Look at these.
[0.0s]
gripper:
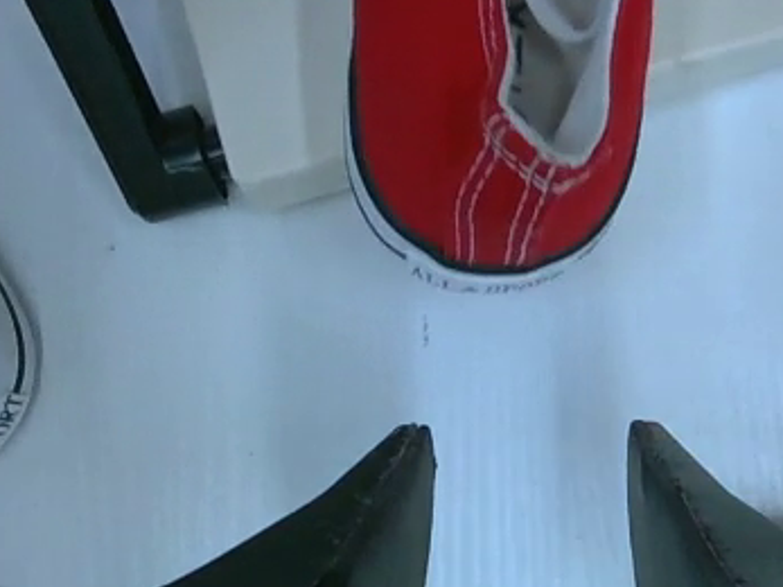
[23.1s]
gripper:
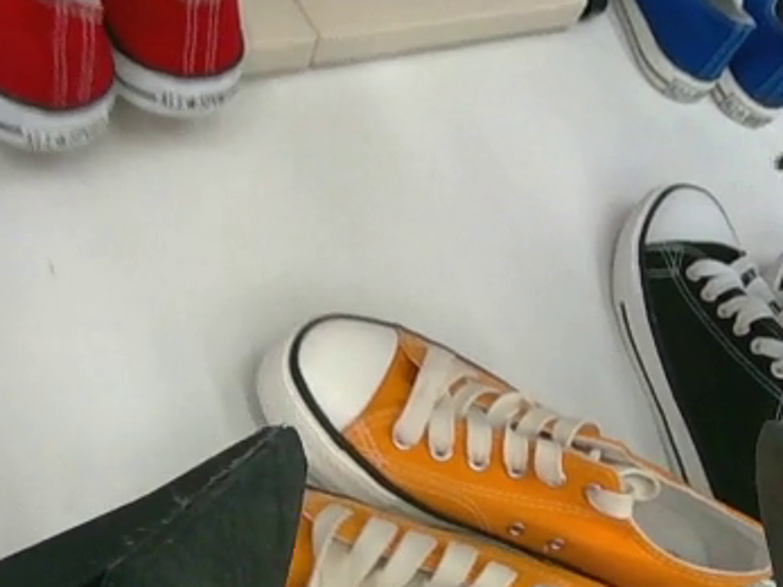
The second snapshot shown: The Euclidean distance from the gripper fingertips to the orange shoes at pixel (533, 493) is 9.5 inches.
